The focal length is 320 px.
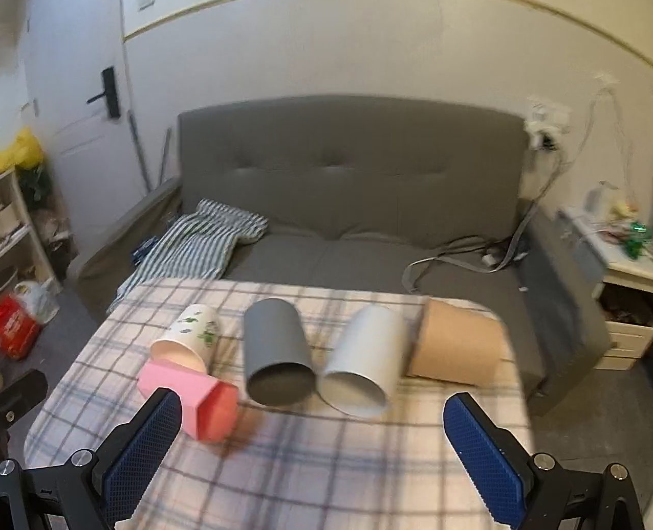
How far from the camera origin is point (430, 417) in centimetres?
27.7

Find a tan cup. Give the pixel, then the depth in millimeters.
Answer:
(458,341), 274 millimeters

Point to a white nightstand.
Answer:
(632, 285)

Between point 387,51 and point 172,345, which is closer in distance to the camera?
point 172,345

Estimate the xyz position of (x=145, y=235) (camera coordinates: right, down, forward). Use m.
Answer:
(-0.612, -0.116, 0.946)

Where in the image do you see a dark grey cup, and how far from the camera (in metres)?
(276,354), 0.269 metres

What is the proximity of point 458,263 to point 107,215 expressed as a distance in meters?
1.695

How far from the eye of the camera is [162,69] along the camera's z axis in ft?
3.060

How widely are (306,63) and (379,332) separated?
922 mm

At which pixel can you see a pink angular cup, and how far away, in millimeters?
(192,400), 233 millimeters

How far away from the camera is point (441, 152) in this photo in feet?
2.705

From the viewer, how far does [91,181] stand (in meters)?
1.310

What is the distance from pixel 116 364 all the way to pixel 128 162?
1.242 metres

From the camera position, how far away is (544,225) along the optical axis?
0.746 meters

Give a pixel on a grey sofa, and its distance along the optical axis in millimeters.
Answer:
(355,198), 939 millimeters

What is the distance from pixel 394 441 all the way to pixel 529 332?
0.560 metres

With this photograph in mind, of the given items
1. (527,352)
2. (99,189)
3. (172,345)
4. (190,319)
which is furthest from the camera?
(99,189)

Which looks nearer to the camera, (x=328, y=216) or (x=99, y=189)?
(x=328, y=216)

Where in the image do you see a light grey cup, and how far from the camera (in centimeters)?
(366, 362), 26.0 centimeters

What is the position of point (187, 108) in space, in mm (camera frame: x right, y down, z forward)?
(-516, -616, 1017)

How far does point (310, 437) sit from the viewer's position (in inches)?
10.42

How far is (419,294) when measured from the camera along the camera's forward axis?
74.9 cm

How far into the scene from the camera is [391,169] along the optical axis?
88.0cm
